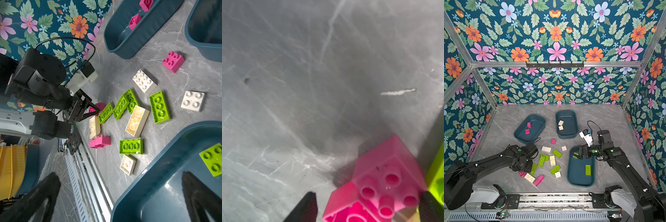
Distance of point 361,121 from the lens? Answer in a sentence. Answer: The camera is 0.103 meters from point 361,121.
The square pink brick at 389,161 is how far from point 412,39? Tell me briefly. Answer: About 0.059 meters.
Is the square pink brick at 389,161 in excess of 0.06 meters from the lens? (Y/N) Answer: Y
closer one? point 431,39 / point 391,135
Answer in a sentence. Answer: That's point 431,39.
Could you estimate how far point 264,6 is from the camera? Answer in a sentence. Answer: Its depth is about 0.096 meters.
